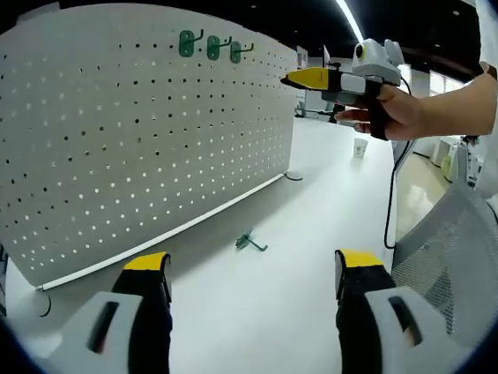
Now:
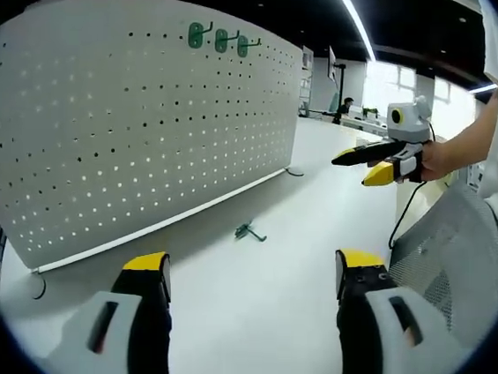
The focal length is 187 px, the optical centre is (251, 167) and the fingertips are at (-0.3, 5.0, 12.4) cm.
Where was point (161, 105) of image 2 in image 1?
[155, 118]
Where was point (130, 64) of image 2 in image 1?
[120, 77]
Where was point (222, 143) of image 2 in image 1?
[218, 152]
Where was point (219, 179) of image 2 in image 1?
[217, 189]
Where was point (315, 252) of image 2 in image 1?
[315, 258]
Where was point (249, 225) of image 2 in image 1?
[249, 235]
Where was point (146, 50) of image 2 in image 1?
[137, 62]
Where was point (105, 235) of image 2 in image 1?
[106, 252]
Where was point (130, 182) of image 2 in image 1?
[127, 198]
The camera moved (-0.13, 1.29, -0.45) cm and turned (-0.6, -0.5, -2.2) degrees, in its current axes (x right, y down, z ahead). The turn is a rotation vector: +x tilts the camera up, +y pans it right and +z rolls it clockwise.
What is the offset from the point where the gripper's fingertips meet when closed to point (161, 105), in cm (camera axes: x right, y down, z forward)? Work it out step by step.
Match in image 1: (155, 118)
Lens distortion: too large to triangulate
Depth by eye ≈ 23.5 cm
Right of the camera ≈ -12.9 cm
Down from the camera ≈ -8.9 cm
From the fingertips = (right, down, depth) - fingertips = (-12.9, -8.9, 23.5) - (-0.3, 5.0, 12.4) = (-12.6, -13.9, 11.1) cm
Would closing now pinch that exact spot? no
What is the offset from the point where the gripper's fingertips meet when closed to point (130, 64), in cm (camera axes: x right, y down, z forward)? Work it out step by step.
Match in image 1: (120, 77)
Lens distortion: too large to triangulate
Depth by eye ≈ 17.5 cm
Right of the camera ≈ -15.7 cm
Down from the camera ≈ -13.2 cm
From the fingertips = (right, down, depth) - fingertips = (-15.7, -13.2, 17.5) - (-0.3, 5.0, 12.4) = (-15.4, -18.2, 5.1) cm
Would closing now pinch that exact spot? no
